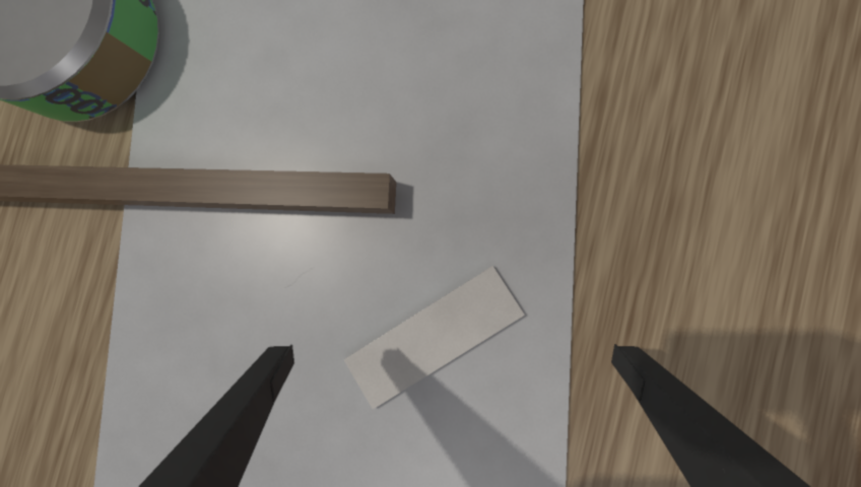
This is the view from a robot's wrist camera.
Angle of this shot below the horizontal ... 83 deg
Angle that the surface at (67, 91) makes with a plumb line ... 0 deg
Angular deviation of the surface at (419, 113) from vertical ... 90 deg
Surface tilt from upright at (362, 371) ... 90 deg
